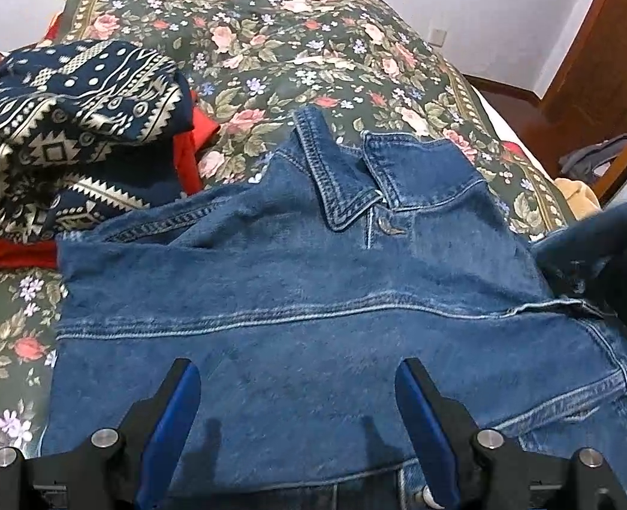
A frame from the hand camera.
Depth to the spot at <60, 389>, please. 18.0 centimetres
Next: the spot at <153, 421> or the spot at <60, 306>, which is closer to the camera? The spot at <153, 421>
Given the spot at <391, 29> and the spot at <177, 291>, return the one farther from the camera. The spot at <391, 29>
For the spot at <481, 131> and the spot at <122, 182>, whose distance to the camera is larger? The spot at <481, 131>
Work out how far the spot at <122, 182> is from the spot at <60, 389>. 15.1 centimetres
